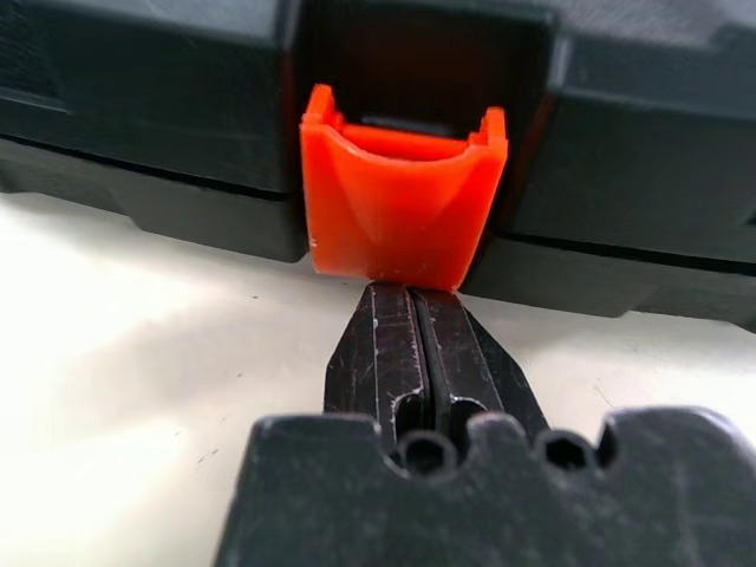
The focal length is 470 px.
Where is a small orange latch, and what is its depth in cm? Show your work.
Location: (402, 190)
Edges: (303, 176), (492, 202)
Span in the image = √((492 - 303)² + (202 - 176)²) = 191 px
True span ≈ 2.8 cm
Distance = focal length · true span / span in the image = 470 · 2.8 / 191 = 6.9 cm
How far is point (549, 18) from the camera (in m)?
0.06
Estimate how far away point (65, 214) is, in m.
0.11
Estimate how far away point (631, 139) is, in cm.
6.2
